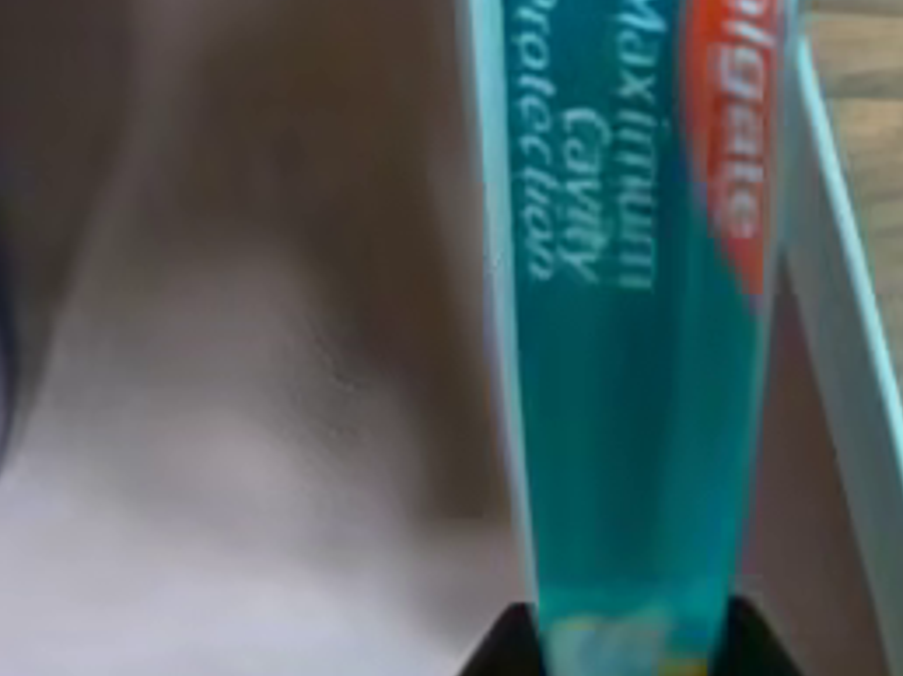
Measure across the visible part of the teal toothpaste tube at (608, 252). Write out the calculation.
True size ≈ 1.8 cm
Edge pixels: (491, 252), (775, 252)
Size in the image = 775 − 491 = 284 px
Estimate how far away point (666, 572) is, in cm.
7.4
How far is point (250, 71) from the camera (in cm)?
17.1
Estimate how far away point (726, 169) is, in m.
0.07
